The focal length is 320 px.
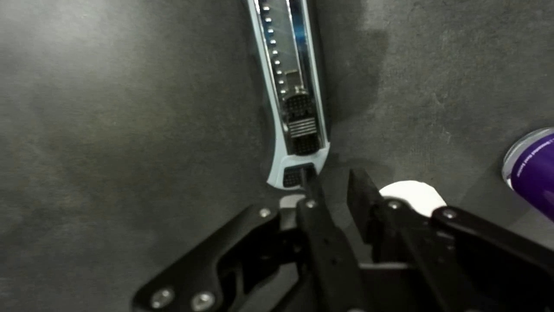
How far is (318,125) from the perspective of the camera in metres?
0.176

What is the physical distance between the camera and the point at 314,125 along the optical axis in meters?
0.171

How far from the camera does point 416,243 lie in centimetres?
9.6

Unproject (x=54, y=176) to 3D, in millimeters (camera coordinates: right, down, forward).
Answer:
(-144, 13, 206)

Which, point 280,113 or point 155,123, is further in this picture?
point 155,123

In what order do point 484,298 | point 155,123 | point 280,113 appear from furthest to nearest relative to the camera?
point 155,123
point 280,113
point 484,298

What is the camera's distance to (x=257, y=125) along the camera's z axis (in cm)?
19.2

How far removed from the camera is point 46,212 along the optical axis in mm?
219

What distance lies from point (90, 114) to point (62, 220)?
87 mm

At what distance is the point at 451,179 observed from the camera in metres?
0.211

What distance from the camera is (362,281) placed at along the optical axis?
7.8 cm

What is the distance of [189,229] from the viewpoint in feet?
0.749

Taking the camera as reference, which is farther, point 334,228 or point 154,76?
point 154,76

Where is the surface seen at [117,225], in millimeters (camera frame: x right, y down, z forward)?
(-113, 50, 225)

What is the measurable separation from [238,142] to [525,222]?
8.33 inches

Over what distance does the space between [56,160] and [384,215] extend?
198 millimetres

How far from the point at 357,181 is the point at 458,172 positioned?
0.096 m

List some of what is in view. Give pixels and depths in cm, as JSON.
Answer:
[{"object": "utility knife", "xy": [298, 126], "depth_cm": 17.1}]
